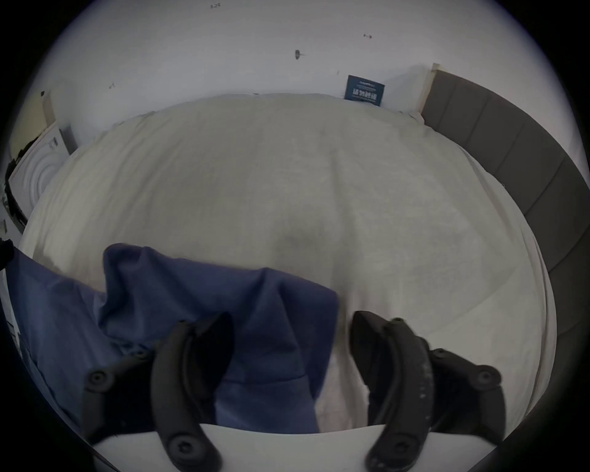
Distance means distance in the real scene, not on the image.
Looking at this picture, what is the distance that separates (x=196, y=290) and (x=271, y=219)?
0.293ft

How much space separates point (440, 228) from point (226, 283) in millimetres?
227

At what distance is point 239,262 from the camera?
131 mm

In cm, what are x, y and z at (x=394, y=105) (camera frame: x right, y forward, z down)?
(47.1, 58.7, -62.4)

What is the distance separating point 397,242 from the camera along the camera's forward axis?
148mm

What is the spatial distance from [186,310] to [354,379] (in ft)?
0.382

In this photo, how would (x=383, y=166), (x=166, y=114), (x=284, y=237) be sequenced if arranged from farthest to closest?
(x=166, y=114) → (x=383, y=166) → (x=284, y=237)

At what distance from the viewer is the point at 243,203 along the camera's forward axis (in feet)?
0.536

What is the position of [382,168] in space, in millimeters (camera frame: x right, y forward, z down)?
(124, 217, -97)

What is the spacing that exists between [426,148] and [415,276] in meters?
0.363

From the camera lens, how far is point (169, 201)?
160 millimetres

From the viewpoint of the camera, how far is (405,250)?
144 millimetres

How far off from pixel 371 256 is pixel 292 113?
0.366 metres

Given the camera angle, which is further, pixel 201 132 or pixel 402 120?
pixel 402 120

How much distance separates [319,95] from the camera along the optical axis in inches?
21.40

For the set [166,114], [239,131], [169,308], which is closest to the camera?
[169,308]

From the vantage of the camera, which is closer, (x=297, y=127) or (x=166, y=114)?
(x=297, y=127)

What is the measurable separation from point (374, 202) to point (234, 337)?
177 mm

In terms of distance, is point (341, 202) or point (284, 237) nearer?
point (284, 237)

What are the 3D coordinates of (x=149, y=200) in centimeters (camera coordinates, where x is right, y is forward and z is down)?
(-17.5, 16.0, -4.3)

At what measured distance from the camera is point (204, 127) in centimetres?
28.1

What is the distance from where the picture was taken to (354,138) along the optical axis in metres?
0.269

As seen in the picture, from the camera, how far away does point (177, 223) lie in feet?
0.478
